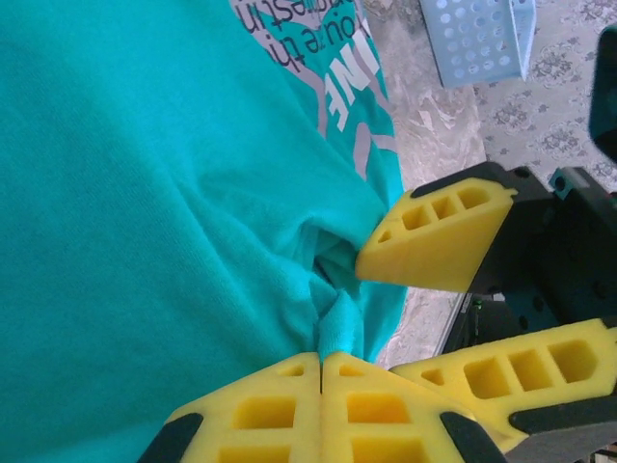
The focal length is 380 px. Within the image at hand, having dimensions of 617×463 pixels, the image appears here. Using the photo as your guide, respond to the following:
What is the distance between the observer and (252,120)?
163mm

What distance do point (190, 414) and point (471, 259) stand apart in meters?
0.132

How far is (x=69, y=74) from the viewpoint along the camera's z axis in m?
0.102

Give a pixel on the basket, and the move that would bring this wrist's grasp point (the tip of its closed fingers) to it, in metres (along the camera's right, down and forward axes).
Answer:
[477, 39], offset (0.167, -0.233, 0.291)

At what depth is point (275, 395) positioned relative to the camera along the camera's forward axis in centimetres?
7.0

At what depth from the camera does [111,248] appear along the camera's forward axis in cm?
10.7

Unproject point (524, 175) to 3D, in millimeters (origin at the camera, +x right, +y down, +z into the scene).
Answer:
(85, -23, 151)

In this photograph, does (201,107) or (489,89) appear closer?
(201,107)

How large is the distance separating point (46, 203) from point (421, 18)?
40.9 cm

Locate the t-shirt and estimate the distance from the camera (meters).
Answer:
[145,193], 0.108 meters

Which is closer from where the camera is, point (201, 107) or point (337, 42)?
point (201, 107)

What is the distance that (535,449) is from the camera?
0.331 ft

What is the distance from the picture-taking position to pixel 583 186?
14.0 cm

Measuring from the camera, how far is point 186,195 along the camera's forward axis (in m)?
0.120

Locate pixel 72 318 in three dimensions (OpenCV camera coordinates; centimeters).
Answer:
(-6.8, 2.5, 10.7)

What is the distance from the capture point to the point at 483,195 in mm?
148

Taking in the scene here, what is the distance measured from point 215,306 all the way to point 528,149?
66.2 cm

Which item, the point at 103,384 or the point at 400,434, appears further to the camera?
the point at 103,384

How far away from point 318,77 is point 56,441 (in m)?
0.203
